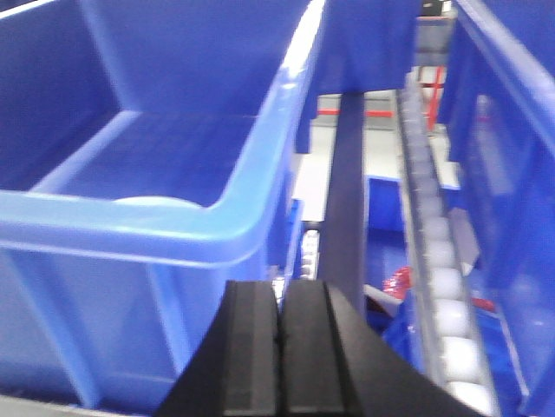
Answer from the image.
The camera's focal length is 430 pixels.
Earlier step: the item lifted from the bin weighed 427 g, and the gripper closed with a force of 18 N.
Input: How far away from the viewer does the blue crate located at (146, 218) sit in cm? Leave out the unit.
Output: 15.6
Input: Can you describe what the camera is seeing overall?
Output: The view looks down at blue plastic bins, with an open one on the left that looks mostly empty apart from a small white patch near its front rim. To the right, a dark bar and a metallic strip with a row of pale round parts run away from the camera. Dark gripper fingers show at the bottom edge, and some red items can be seen between the bins.
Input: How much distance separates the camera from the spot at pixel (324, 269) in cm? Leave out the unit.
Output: 32.3
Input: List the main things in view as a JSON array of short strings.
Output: ["blue plastic bins", "dark bar", "metallic strip with pale round parts", "dark gripper fingers", "red items"]
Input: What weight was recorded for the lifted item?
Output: The lifted item weighed 427 g.
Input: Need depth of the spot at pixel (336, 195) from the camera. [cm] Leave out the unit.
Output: 40.4
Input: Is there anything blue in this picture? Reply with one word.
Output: Yes
